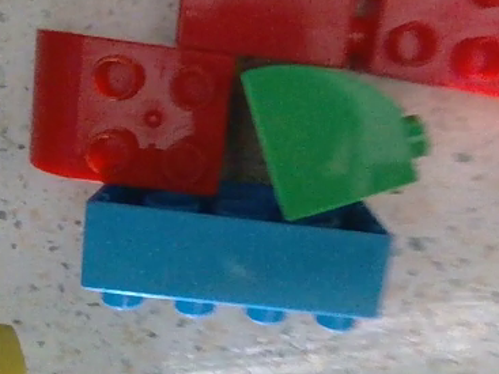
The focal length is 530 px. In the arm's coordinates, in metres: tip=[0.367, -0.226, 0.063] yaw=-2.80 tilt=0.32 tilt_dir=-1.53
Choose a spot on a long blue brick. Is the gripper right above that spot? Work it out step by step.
Long blue brick: pixel (235, 259)
Spot straight below the gripper: (272, 309)
Offset right in the picture ≈ -0.007 m
Offset up in the picture ≈ 0.011 m
Picture right, in the arm's axes = (cos(yaw), sin(yaw)) = (cos(-2.80), sin(-2.80)) = (-0.942, -0.335)
Picture up, in the arm's axes = (-sin(yaw), cos(yaw)) = (0.335, -0.942)
Move = offset right × picture right + offset up × picture up = -0.007 × (-0.942, -0.335) + 0.011 × (0.335, -0.942) = (0.010, -0.008) m
New position = tip + move = (0.367, -0.226) + (0.010, -0.008) = (0.377, -0.234) m
Distance to move = √(0.010² + (-0.008)²) = 0.013 m
Lined up (within 0.02 m)? 0.013 < 0.02, so yes
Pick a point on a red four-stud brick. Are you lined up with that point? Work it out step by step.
Red four-stud brick: pixel (132, 113)
Spot straight below the gripper: (272, 309)
Offset right in the picture ≈ -0.029 m
Offset up in the picture ≈ 0.040 m
Picture right, in the arm's axes = (cos(yaw), sin(yaw)) = (cos(-2.80), sin(-2.80)) = (-0.942, -0.335)
Picture up, in the arm's axes = (-sin(yaw), cos(yaw)) = (0.335, -0.942)
Move = offset right × picture right + offset up × picture up = -0.029 × (-0.942, -0.335) + 0.040 × (0.335, -0.942) = (0.041, -0.028) m
New position = tip + move = (0.367, -0.226) + (0.041, -0.028) = (0.408, -0.254) m
Distance to move = √(0.041² + (-0.028)²) = 0.050 m
Lined up (within 0.02 m)? 0.050 ≥ 0.02, so no
